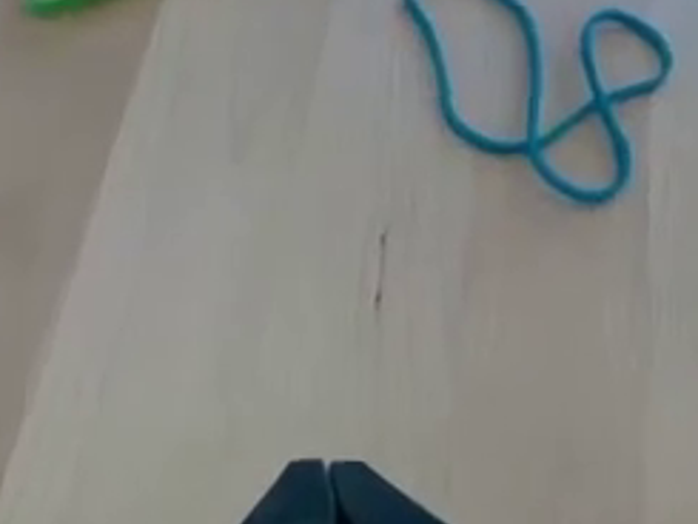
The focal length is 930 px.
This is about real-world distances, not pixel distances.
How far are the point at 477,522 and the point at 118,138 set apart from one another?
0.131 m

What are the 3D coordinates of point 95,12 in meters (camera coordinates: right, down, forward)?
(-0.072, -0.071, 0.261)

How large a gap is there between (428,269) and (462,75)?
65mm

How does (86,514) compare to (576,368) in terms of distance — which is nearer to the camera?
(86,514)

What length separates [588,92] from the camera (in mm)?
275

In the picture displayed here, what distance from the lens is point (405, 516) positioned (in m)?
0.089

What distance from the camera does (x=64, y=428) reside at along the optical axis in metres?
0.197

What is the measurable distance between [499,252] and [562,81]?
0.063 meters

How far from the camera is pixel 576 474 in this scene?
0.698 feet

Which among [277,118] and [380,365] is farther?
[277,118]

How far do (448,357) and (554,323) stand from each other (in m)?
0.029

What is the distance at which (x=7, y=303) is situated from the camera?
21.0cm

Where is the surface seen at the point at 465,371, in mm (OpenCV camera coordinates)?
(27, 26, 221)

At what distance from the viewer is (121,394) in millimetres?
203

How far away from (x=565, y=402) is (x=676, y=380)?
0.029 meters

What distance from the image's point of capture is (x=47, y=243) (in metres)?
0.220

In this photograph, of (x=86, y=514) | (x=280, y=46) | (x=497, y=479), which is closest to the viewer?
(x=86, y=514)

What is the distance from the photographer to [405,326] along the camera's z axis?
225 millimetres

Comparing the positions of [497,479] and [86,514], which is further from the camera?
[497,479]

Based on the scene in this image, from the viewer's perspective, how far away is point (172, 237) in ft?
0.744

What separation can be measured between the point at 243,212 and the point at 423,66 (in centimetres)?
7.2

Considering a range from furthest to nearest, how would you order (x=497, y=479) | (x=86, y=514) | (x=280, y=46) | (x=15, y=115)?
1. (x=280, y=46)
2. (x=15, y=115)
3. (x=497, y=479)
4. (x=86, y=514)

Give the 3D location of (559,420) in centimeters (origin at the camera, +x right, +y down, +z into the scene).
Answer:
(4.8, 3.7, 21.9)
